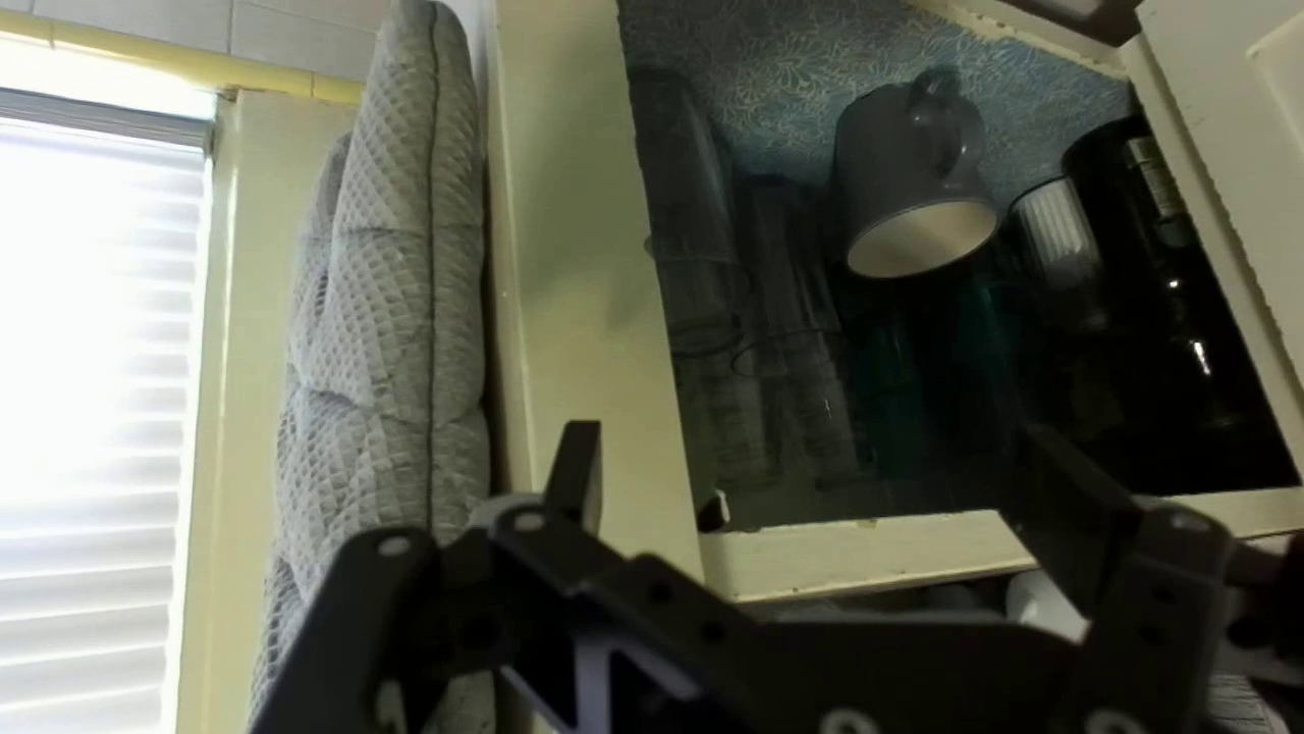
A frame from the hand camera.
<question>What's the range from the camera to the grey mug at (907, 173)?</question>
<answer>46.7 cm</answer>
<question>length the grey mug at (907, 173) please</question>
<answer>12.7 cm</answer>
